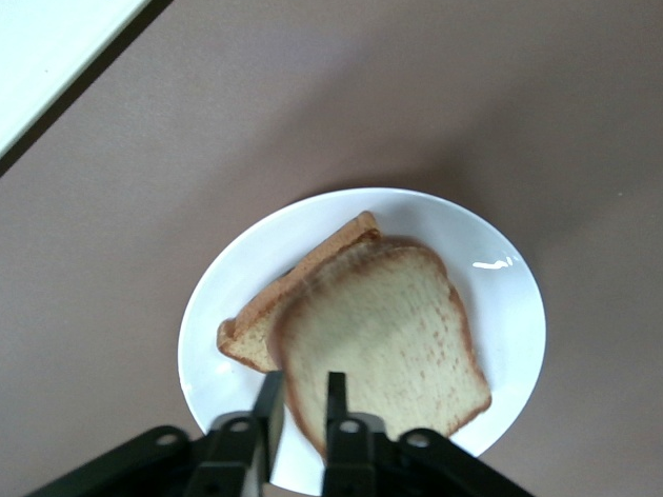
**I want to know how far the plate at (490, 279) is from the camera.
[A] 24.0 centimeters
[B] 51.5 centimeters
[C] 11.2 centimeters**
A

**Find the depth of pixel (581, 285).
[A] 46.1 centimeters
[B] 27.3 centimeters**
B

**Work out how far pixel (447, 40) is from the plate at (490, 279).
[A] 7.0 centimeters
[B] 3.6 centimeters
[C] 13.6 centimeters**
C

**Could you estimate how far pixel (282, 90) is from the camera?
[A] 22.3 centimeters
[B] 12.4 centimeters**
A

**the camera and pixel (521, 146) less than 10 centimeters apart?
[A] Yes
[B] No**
B

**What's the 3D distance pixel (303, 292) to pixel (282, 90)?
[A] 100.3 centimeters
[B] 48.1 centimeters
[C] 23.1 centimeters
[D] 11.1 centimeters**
D

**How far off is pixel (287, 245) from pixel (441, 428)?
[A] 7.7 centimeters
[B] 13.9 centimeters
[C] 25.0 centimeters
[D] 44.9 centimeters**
B

